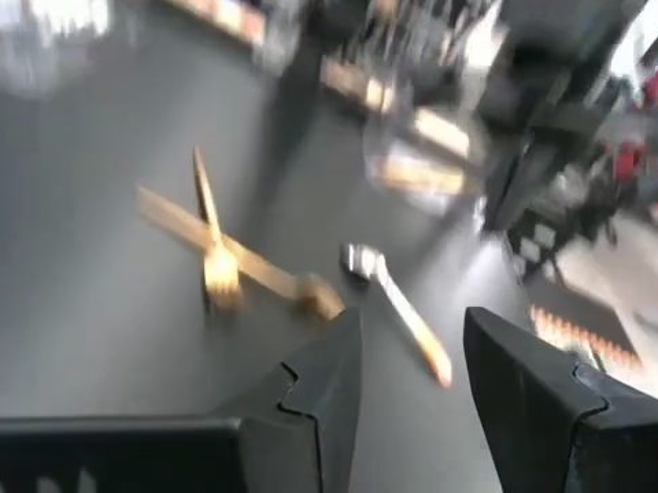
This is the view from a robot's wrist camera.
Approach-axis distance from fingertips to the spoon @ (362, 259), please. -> 34.2 centimetres
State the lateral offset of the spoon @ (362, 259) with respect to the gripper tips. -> 2.4 centimetres to the left
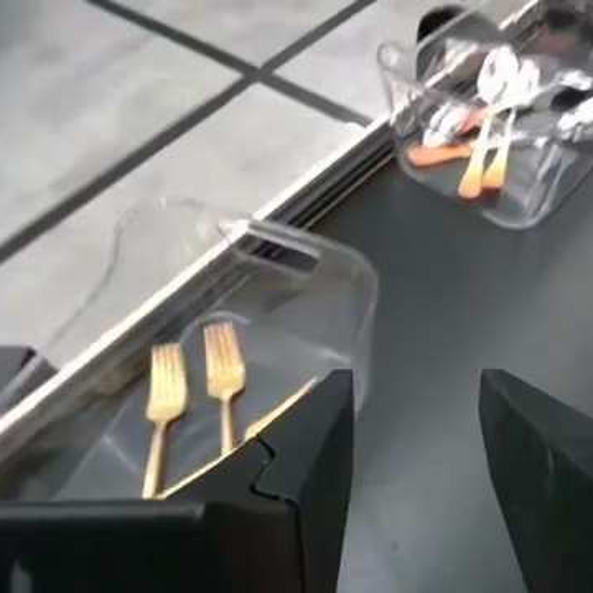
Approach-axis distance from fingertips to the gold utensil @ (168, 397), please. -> 22.0 centimetres
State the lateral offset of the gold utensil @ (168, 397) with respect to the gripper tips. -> 14.7 centimetres to the left
